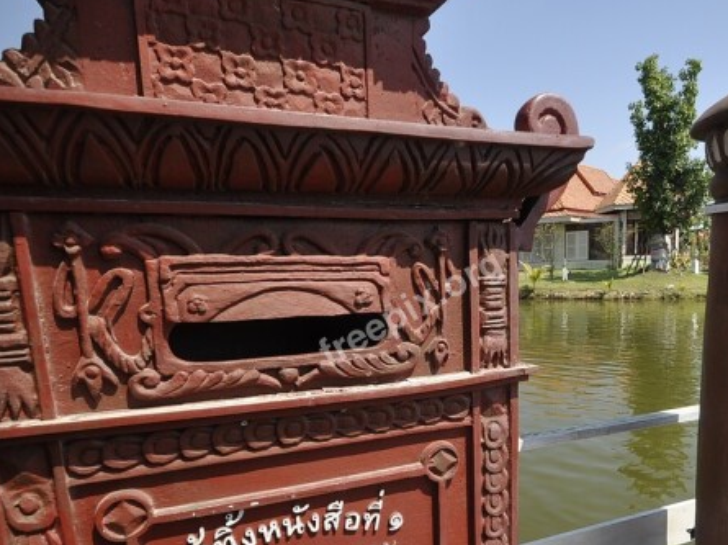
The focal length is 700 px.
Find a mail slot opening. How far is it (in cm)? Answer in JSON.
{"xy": [277, 337], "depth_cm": 83.7}
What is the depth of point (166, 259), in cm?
61.8
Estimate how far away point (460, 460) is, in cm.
73.6
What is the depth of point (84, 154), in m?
0.585
